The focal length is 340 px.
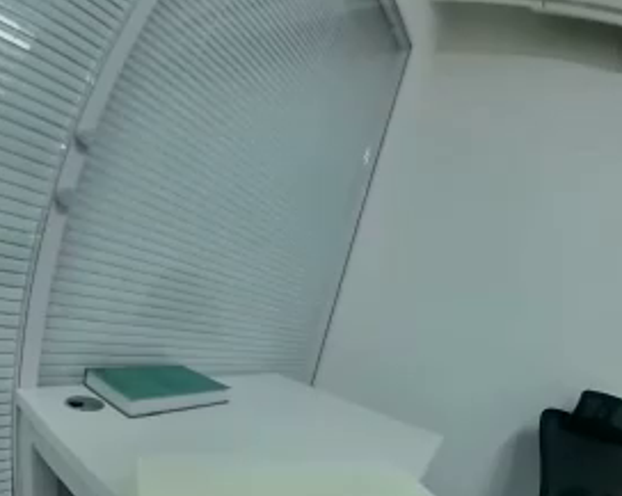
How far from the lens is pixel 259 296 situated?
1.047 m

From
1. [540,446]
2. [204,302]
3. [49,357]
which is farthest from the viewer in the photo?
[540,446]

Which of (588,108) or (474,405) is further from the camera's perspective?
(588,108)

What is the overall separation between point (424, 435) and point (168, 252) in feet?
2.602

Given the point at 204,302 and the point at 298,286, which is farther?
the point at 298,286

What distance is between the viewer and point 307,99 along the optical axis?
110.1cm

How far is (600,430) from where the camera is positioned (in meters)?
0.901

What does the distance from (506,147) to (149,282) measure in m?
1.507

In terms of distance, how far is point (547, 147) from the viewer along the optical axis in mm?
1396

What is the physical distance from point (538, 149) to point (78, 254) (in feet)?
5.573

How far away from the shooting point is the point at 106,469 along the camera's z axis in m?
0.334

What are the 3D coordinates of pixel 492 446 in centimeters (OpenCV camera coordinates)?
(74.9, 77.7, 112.6)

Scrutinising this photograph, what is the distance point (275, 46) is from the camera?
3.114 feet

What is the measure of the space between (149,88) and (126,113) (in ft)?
0.238

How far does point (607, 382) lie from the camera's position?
1050 millimetres

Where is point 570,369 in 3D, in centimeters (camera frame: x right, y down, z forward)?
(105.5, 43.2, 111.7)

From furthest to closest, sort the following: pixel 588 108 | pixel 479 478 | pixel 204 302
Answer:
pixel 588 108
pixel 479 478
pixel 204 302

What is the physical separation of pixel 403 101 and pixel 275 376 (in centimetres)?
136.2

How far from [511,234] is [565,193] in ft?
1.066

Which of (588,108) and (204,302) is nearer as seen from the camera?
(204,302)

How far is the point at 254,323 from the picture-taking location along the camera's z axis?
3.422ft

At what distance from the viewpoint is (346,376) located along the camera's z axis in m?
1.388

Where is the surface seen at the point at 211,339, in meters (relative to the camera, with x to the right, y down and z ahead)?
(-0.271, 0.236, 0.894)
